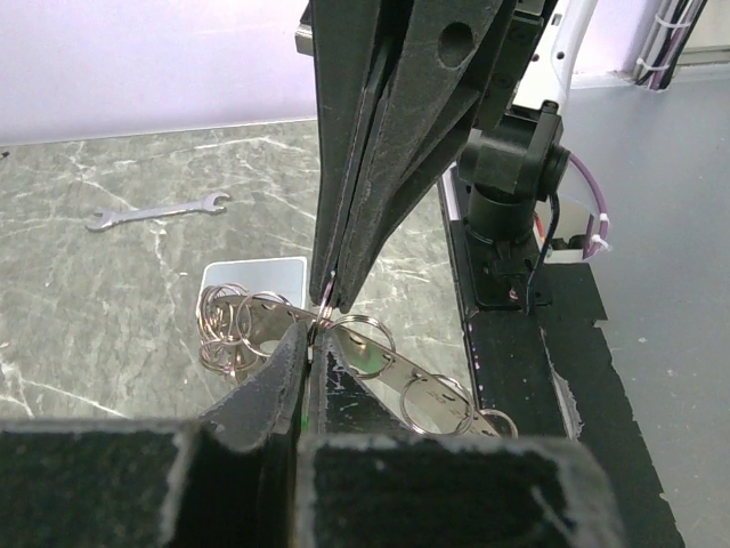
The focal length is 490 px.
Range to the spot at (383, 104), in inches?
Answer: 4.8 in
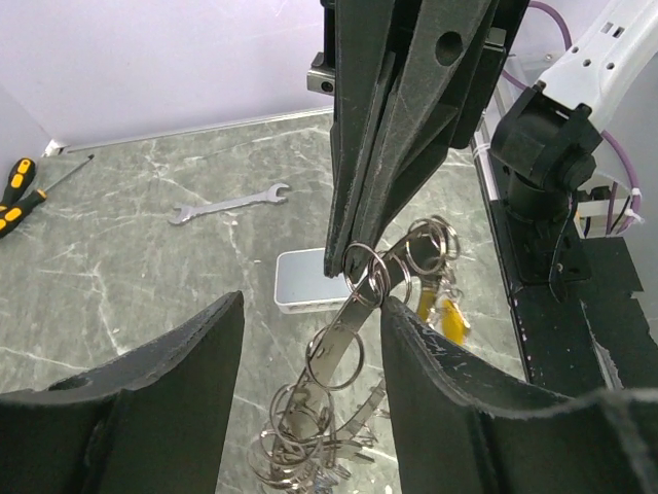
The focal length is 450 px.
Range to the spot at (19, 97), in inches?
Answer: 28.7 in
